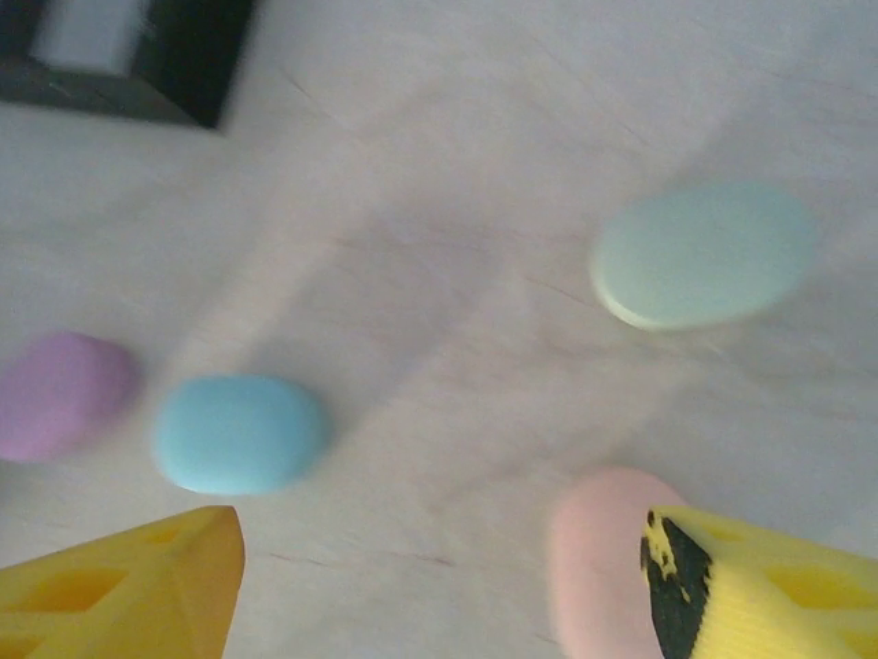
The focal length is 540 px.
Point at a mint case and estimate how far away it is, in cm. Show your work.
Position in the image: (703, 256)
Edge pixels: (689, 187), (716, 323)
Apparent span = sqrt((716 - 689)**2 + (323 - 187)**2) = 139 px
Physical span ~ 4.1 cm
Distance from the camera = focal length * physical span / apparent span = 540 * 4.1 / 139 = 15.9 cm
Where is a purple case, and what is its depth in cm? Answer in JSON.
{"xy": [62, 396], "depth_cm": 20.2}
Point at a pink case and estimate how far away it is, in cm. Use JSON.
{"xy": [604, 556], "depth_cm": 15.0}
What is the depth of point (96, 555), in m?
0.072
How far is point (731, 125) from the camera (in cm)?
18.4
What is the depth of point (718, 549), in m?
0.072
